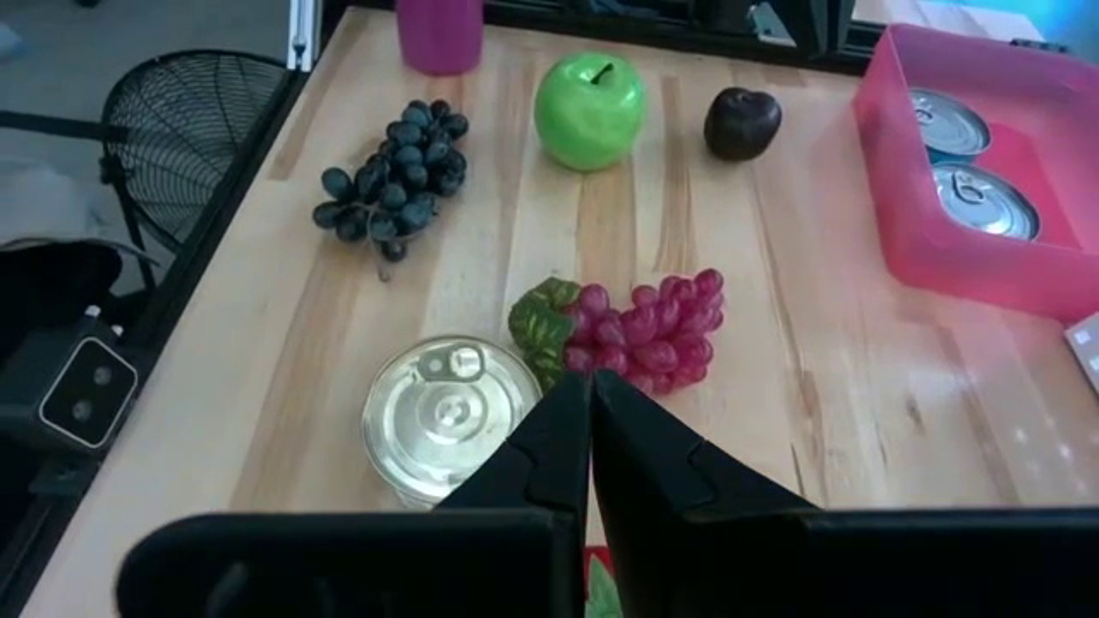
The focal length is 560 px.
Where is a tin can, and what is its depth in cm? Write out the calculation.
Location: (455, 392)
Endpoints: (377, 470), (500, 347)
Apparent size = √((500 − 377)² + (470 − 347)²) = 174 px
Real size ≈ 8.4 cm
Distance from the camera = focal length × real size ÷ apparent size = 560 × 8.4 ÷ 174 = 27.0 cm
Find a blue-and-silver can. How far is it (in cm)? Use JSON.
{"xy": [955, 134], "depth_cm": 45.7}
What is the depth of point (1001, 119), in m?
0.529
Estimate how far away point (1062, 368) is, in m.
0.372
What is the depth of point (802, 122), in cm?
50.0
